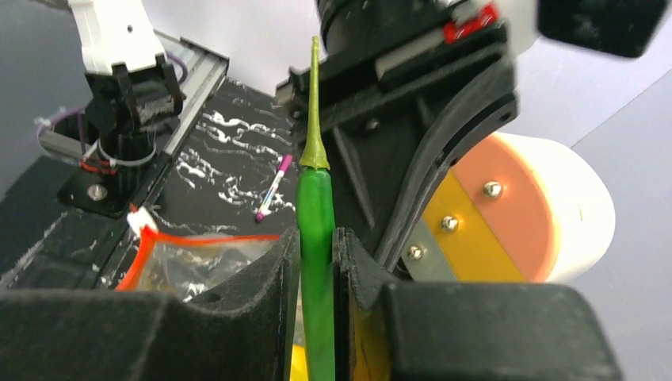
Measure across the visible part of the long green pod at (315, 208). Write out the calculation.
Real span ≈ 1.5 cm
Endpoints: (296, 210), (333, 208)
Apparent span = √((333 − 296)² + (210 − 208)²) = 37 px
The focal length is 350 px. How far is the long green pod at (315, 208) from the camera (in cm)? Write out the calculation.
Depth = focal length × real span ÷ apparent span = 350 × 1.5 ÷ 37 = 14.2 cm
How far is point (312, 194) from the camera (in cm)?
13.7
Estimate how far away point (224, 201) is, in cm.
47.9
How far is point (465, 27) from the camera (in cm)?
12.8
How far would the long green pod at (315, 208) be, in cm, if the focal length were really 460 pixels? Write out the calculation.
Depth = focal length × real span ÷ apparent span = 460 × 1.5 ÷ 37 = 18.6 cm
